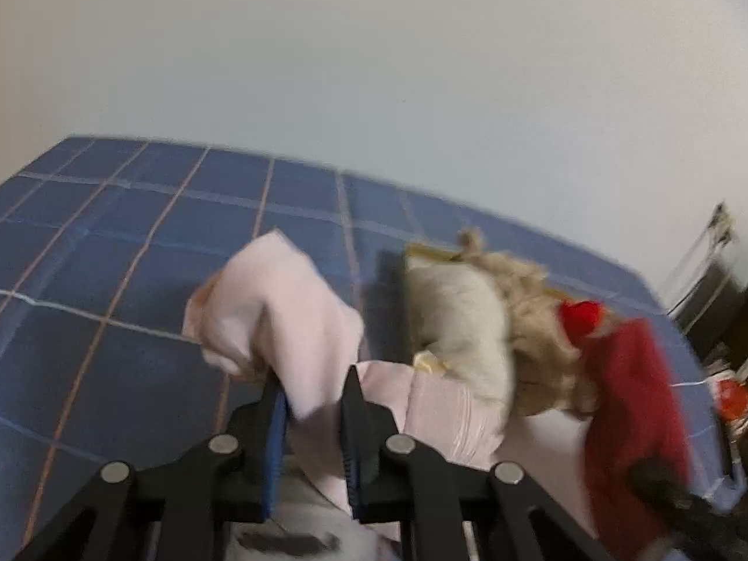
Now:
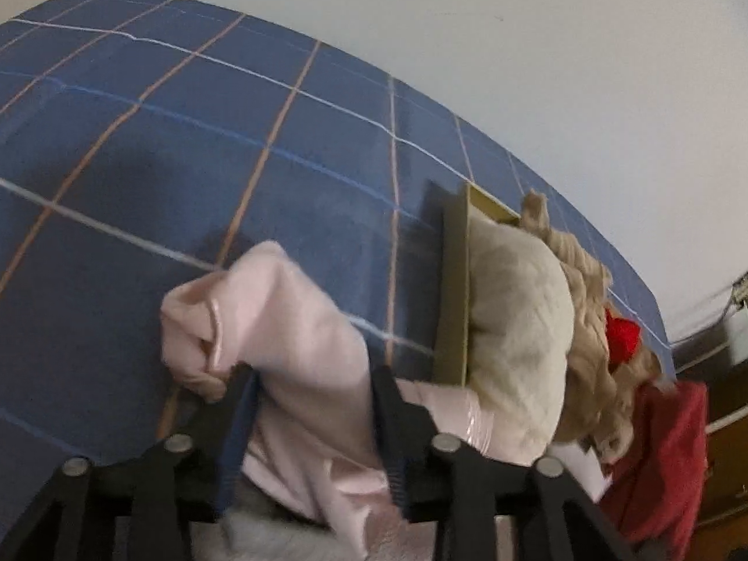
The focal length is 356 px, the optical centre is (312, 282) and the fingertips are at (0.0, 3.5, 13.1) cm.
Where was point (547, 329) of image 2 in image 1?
[471, 324]
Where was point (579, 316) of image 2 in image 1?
[514, 310]
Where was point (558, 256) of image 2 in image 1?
[490, 271]
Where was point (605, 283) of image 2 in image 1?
[537, 278]
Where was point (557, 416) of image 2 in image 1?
[505, 385]
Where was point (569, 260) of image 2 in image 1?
[501, 271]
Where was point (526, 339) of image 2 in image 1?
[457, 336]
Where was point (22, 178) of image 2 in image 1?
[76, 303]
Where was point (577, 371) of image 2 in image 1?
[523, 351]
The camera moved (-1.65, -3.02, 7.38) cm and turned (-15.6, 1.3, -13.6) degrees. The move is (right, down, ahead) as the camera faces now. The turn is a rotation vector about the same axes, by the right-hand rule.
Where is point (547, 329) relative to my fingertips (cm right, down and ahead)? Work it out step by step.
In image 1: (471, 324)
Lens distortion: too large to triangulate
Depth by eye ≈ 14.1 cm
Right of the camera ≈ 11.1 cm
Down from the camera ≈ 2.2 cm
From the fingertips = (right, down, depth) − fingertips = (11.1, 2.2, 14.1) − (0.0, 3.5, 13.1) = (11.1, -1.3, 1.0) cm
Between the fingers? no
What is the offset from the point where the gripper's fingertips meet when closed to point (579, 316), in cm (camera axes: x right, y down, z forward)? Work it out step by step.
In image 1: (514, 310)
Lens distortion: too large to triangulate
Depth by eye ≈ 17.8 cm
Right of the camera ≈ 16.8 cm
Down from the camera ≈ 2.2 cm
From the fingertips = (right, down, depth) − fingertips = (16.8, 2.2, 17.8) − (0.0, 3.5, 13.1) = (16.8, -1.3, 4.7) cm
Between the fingers? no
